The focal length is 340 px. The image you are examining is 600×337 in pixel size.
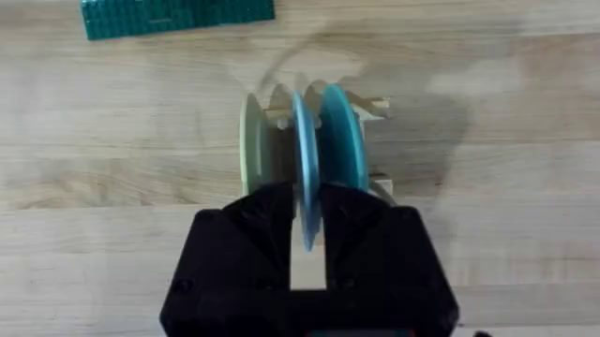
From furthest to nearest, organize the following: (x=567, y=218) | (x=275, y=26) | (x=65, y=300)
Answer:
(x=65, y=300) > (x=567, y=218) > (x=275, y=26)

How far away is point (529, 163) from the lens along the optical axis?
308 millimetres

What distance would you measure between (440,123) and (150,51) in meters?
0.259

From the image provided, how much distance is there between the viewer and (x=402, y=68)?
29.5 cm

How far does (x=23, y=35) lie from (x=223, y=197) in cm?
22.0

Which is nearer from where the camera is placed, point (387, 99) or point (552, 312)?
point (387, 99)

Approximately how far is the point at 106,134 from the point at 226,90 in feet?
0.382

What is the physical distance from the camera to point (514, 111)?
0.300m

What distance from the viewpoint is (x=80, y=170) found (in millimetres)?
314

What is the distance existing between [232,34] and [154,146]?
0.122m

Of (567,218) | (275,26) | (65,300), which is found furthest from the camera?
(65,300)

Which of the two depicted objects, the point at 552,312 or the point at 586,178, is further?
the point at 552,312

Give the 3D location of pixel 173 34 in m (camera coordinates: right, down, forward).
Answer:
(-0.111, -0.111, 0.292)

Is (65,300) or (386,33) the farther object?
(65,300)

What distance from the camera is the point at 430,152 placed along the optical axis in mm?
307

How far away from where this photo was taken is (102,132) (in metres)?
0.308

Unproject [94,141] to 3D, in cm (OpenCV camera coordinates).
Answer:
(-19.0, -2.0, 30.9)

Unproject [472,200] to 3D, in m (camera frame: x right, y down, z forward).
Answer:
(0.154, 0.034, 0.315)

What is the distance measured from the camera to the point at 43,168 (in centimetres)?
31.5

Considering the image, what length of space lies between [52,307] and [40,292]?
1.9 centimetres

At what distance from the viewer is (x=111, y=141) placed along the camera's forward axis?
0.309 metres

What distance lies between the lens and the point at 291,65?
0.295m

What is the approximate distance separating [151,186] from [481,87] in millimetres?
308
